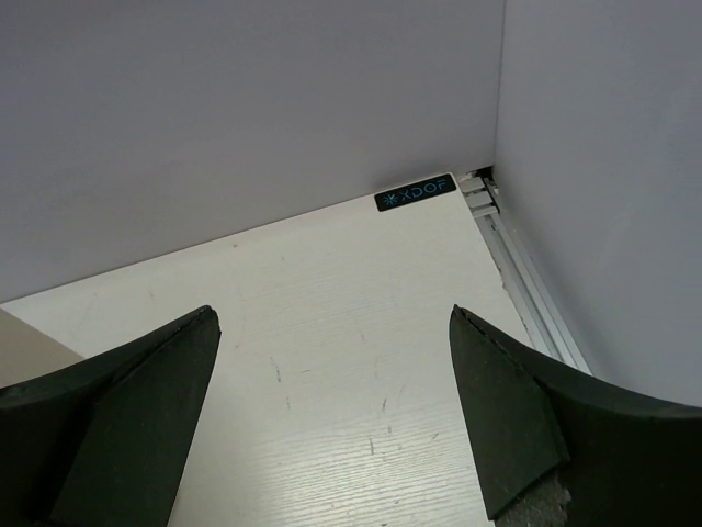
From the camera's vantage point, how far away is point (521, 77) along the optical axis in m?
0.441

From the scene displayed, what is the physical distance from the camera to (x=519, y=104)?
46.6 centimetres

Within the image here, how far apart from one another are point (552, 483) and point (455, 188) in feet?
1.766

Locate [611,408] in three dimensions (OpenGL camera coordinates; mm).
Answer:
(40, -21, -65)

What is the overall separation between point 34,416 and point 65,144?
0.499 metres

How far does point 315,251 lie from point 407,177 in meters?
0.164

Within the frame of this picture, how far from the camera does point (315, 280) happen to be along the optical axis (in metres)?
0.549

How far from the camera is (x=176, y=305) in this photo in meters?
0.575

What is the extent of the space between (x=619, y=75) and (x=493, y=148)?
11.22 inches

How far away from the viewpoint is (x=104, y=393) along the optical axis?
8.2 centimetres

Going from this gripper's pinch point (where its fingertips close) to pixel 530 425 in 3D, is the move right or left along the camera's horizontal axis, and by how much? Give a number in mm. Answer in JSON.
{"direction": "right", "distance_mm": 41}

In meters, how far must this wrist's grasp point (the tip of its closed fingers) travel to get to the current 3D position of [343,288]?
0.385

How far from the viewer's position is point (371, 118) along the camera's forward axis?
1.658 ft

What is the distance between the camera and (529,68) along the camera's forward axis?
0.420 m

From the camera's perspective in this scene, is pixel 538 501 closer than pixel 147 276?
Yes

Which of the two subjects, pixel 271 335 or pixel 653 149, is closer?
pixel 653 149

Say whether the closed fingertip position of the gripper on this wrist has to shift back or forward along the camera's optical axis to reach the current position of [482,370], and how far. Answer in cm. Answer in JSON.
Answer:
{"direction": "back", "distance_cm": 3.6}

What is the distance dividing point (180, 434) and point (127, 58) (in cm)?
40.9

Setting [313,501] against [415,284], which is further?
[415,284]

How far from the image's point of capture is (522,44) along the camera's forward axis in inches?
16.49

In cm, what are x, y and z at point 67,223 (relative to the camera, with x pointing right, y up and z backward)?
(-36.4, 6.0, -54.6)

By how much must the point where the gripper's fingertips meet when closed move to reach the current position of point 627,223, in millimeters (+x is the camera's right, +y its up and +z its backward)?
(223, 53, -184)

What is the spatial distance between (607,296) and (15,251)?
0.711 metres

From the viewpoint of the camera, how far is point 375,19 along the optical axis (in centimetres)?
41.4

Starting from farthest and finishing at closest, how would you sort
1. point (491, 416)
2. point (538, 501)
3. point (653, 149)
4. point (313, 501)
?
point (313, 501)
point (653, 149)
point (491, 416)
point (538, 501)

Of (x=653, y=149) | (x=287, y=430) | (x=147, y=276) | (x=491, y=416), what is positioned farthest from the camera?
(x=147, y=276)

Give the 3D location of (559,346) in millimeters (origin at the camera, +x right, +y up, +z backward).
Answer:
(225, -82, -460)
